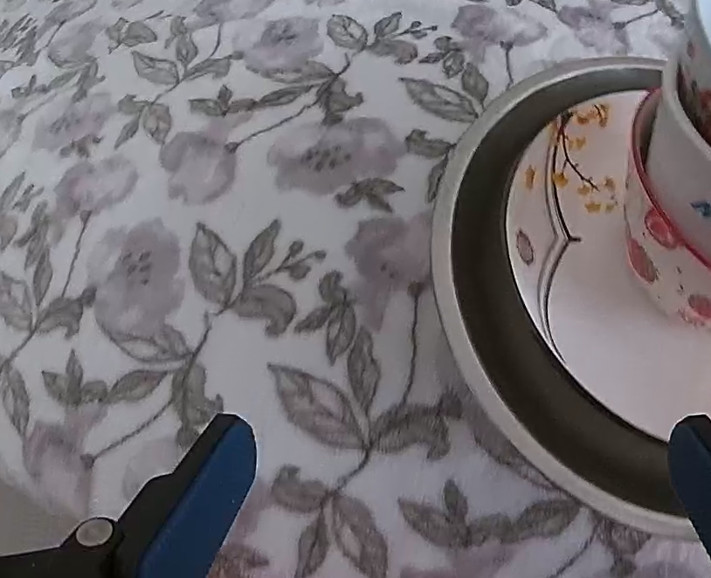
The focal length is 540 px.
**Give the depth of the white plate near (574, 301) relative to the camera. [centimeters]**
20.6 centimeters.

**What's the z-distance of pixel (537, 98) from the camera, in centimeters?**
23.0 centimeters.

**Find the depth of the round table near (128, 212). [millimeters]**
304 millimeters.

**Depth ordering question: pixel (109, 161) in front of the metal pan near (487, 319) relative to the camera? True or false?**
False.

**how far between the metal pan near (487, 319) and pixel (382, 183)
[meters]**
0.129 meters.

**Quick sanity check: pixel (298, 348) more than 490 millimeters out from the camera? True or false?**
False.

